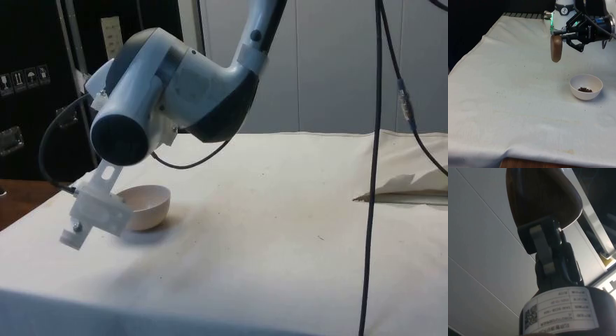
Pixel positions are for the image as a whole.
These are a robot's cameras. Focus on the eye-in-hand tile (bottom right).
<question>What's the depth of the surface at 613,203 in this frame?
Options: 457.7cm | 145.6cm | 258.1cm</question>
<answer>258.1cm</answer>
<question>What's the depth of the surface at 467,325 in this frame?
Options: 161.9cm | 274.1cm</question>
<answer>161.9cm</answer>
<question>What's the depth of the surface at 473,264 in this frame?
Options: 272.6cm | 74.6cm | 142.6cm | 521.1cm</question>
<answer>142.6cm</answer>
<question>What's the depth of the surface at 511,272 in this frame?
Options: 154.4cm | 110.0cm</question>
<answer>154.4cm</answer>
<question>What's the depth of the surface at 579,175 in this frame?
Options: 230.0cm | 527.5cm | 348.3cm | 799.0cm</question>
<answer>230.0cm</answer>
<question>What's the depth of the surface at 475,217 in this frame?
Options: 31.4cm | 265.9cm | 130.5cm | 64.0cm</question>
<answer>130.5cm</answer>
